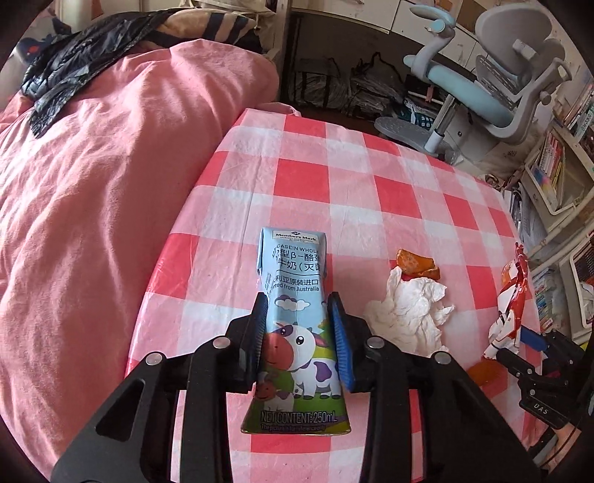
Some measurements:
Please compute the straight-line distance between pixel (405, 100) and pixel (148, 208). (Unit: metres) Roughly 1.470 m in a straight line.
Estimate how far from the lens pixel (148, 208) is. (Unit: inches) The camera is 6.8 in from pixel (148, 208).
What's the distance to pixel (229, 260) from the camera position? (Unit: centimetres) Pixel (229, 260) sits about 17.7 cm away.
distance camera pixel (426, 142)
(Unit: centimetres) 79.2 cm or so.
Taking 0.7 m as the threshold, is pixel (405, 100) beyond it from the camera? Yep.
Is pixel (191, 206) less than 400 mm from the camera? Yep.
